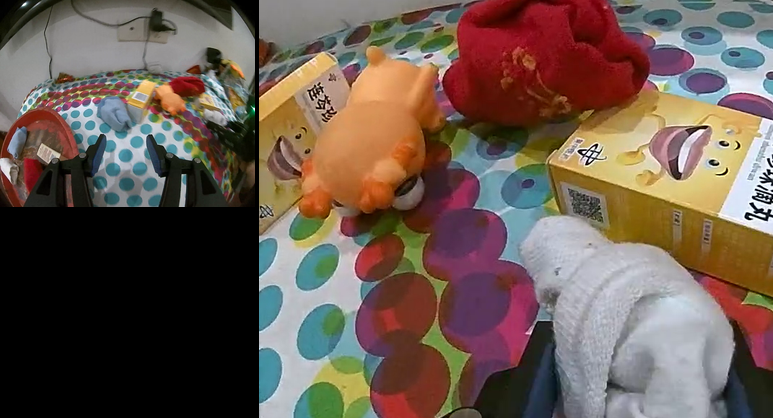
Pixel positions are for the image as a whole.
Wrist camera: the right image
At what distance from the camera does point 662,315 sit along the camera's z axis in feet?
0.288

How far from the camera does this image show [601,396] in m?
0.089

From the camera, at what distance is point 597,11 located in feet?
0.425

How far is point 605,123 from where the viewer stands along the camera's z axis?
0.486ft

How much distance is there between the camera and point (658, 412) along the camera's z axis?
3.19 inches

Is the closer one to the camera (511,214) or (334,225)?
(511,214)

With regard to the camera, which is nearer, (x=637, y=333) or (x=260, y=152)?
(x=637, y=333)

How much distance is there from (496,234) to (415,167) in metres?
0.042

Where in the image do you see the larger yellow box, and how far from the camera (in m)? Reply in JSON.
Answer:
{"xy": [688, 193], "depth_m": 0.119}

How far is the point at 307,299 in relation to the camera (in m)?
0.174

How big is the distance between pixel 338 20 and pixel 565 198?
1.138 ft

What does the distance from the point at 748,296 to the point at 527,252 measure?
0.229 feet

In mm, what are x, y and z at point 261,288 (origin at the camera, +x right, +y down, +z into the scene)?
(-125, 35, 187)

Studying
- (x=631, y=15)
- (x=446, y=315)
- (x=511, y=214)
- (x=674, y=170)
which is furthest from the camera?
(x=631, y=15)

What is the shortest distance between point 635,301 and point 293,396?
13.5 cm

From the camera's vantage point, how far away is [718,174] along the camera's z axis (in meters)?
0.121

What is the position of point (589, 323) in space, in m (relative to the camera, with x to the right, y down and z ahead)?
(0.015, 0.025, 0.094)

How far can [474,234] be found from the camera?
172mm
